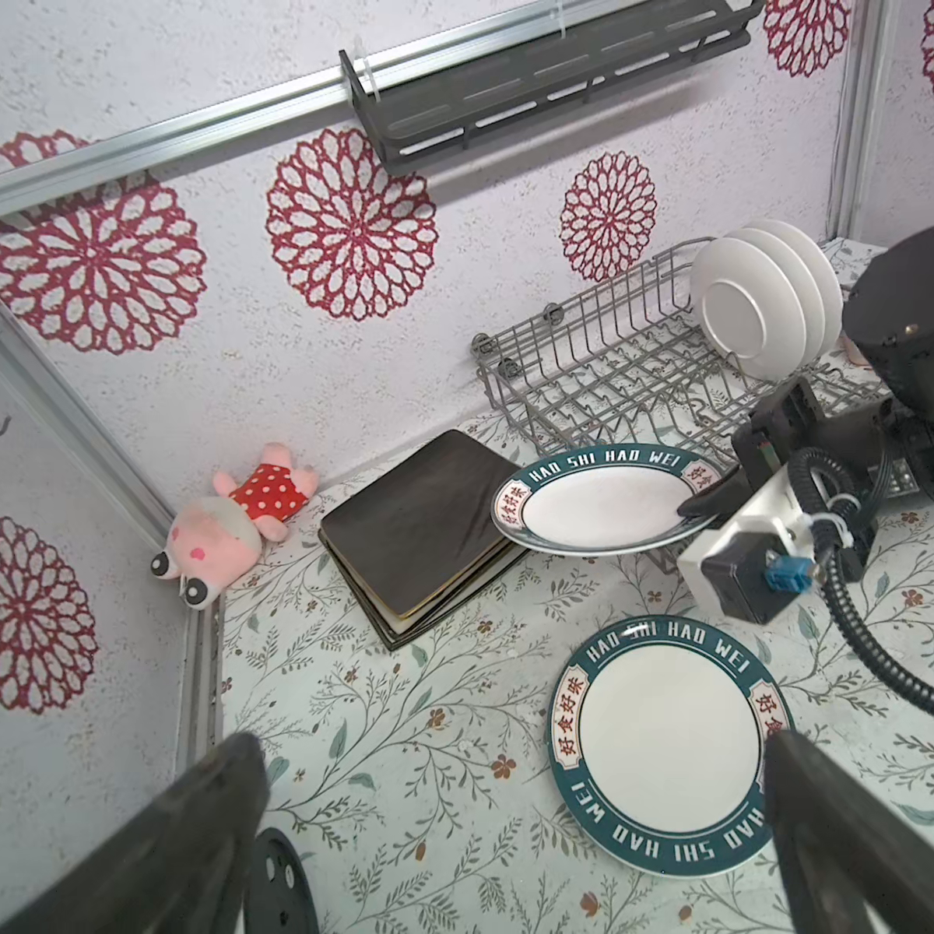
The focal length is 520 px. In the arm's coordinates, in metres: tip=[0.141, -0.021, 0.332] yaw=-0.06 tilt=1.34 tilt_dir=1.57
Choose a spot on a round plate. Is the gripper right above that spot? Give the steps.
Round plate: at (670, 708)
Going straight down, the gripper lands: below the image
Gap right in the image ≈ 0.051 m
Gap up in the image ≈ 0.158 m
Image right, in the arm's axes = (cos(yaw), sin(yaw)) = (cos(-0.06), sin(-0.06)) = (0.998, -0.060)
Image up, in the arm's axes = (-sin(yaw), cos(yaw)) = (0.060, 0.998)
Move = gap right × image right + gap up × image up = 0.051 × (0.998, -0.060) + 0.158 × (0.060, 0.998) = (0.060, 0.155) m
Target = tip + move = (0.141, -0.021) + (0.060, 0.155) = (0.201, 0.134) m
Length of the move = √(0.060² + 0.155²) = 0.166 m
Lined up (within 0.02 m)? 0.166 ≥ 0.02, so no
